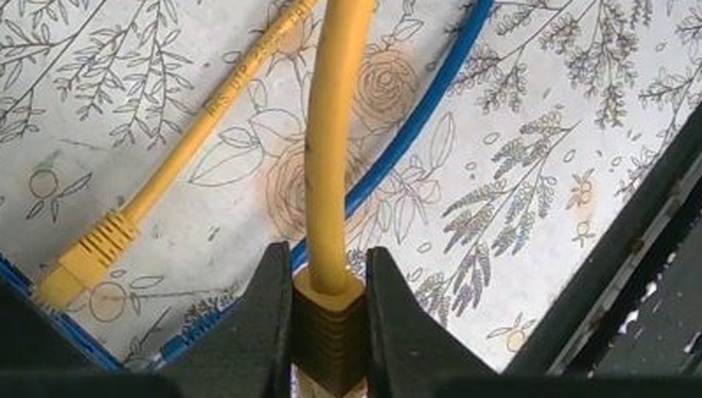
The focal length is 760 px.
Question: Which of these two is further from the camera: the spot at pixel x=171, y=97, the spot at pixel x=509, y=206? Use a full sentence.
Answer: Seen from the camera, of the spot at pixel x=171, y=97 and the spot at pixel x=509, y=206 the further one is the spot at pixel x=509, y=206.

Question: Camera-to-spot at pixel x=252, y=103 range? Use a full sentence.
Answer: Relative to the camera, the spot at pixel x=252, y=103 sits at a depth of 0.246 metres.

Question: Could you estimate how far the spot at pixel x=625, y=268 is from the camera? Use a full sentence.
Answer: The range from the camera to the spot at pixel x=625, y=268 is 0.323 metres.

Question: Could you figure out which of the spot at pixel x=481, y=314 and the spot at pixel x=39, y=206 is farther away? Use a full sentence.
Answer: Of the spot at pixel x=481, y=314 and the spot at pixel x=39, y=206, the camera is farther from the spot at pixel x=481, y=314.

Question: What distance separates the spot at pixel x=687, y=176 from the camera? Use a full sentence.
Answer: Judging by eye, the spot at pixel x=687, y=176 is 0.328 metres from the camera.

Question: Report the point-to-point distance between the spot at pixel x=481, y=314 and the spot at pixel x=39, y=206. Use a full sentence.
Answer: From the spot at pixel x=481, y=314 to the spot at pixel x=39, y=206 it is 0.163 metres.

